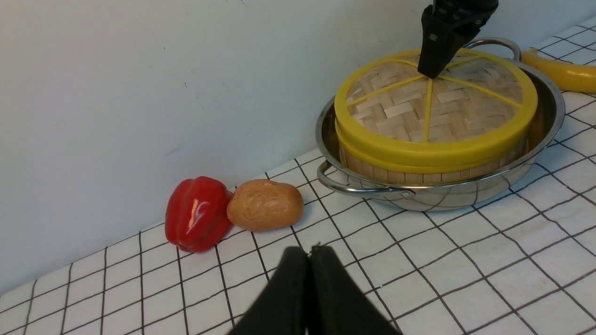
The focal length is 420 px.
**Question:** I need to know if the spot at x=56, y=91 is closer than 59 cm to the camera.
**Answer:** yes

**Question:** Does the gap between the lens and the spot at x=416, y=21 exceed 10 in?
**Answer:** yes

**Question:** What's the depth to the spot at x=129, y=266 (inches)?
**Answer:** roughly 21.3 in

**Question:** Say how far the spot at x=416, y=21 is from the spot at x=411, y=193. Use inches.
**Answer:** roughly 11.6 in

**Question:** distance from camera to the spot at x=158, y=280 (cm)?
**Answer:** roughly 51.0 cm

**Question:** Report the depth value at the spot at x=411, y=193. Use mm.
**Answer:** roughly 434 mm

